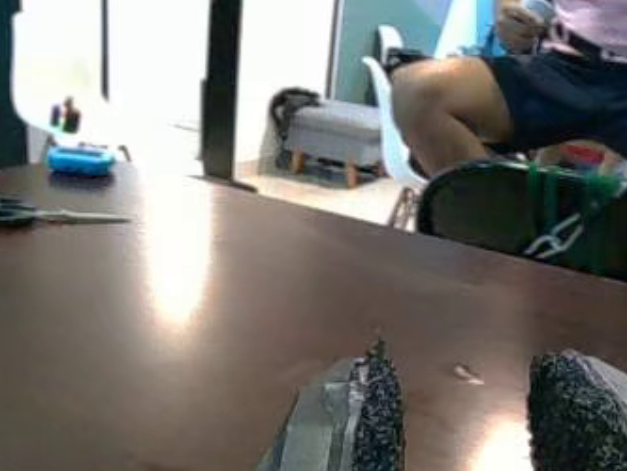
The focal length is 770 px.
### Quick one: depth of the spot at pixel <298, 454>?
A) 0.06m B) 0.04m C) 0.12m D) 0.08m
D)

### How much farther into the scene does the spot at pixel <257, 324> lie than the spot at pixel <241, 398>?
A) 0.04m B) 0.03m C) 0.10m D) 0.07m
C)

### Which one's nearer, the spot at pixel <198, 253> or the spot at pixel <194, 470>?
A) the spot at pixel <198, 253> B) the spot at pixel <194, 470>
B)

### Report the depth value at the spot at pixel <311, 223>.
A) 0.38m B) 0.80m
B)

